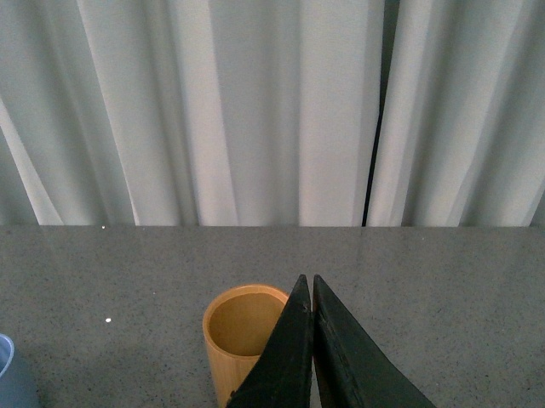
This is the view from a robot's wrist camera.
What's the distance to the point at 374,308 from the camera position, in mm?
roughly 468mm
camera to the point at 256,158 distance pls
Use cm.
roughly 59.5cm
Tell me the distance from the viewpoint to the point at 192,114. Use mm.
roughly 555mm
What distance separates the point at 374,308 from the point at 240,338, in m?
roughly 0.220m
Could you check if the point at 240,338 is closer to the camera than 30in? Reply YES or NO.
YES
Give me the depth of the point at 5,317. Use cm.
roughly 46.5cm
